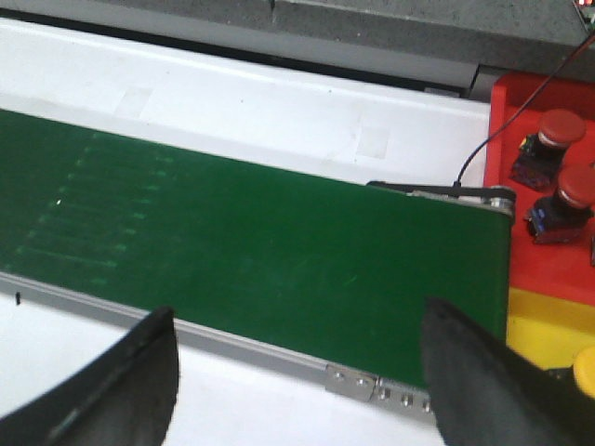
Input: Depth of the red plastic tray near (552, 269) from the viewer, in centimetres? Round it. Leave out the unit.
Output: 40
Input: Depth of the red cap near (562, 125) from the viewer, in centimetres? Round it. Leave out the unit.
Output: 39
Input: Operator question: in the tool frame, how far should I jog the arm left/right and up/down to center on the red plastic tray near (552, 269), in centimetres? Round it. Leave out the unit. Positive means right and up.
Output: 22, -12
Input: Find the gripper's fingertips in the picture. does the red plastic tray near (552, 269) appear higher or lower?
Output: higher
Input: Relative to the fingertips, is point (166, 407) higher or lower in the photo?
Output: lower
